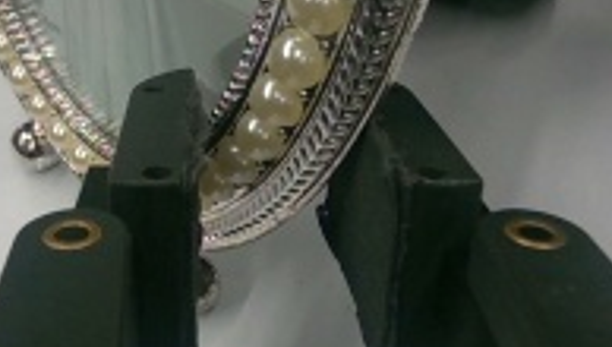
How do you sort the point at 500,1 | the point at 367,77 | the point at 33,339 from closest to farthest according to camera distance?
the point at 33,339
the point at 367,77
the point at 500,1

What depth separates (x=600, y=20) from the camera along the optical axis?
0.163 m

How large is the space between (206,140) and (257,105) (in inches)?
0.49

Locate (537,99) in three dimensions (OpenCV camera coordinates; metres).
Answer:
(0.049, -0.016, 0.154)

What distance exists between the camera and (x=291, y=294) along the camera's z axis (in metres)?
0.137

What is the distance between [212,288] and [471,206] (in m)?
0.071

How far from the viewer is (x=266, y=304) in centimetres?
13.6

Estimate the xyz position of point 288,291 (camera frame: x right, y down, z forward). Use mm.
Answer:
(-4, 23, 137)

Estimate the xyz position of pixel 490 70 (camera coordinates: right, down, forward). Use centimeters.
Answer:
(4.1, -2.3, 16.0)

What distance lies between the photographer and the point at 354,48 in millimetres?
81

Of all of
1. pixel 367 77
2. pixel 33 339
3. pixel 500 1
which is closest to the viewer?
pixel 33 339

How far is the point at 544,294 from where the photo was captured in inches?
2.69

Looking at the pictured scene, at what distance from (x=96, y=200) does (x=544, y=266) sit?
53 mm

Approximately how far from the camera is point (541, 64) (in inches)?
6.25

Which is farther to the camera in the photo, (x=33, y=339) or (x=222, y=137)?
(x=222, y=137)

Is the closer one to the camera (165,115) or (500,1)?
(165,115)

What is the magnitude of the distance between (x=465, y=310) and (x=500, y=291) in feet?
0.042

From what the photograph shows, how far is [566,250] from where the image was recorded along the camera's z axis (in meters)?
0.075

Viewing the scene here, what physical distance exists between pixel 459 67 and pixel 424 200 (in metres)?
0.090

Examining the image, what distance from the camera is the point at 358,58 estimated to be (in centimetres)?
8.2

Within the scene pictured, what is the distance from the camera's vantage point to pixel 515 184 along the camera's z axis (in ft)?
0.469
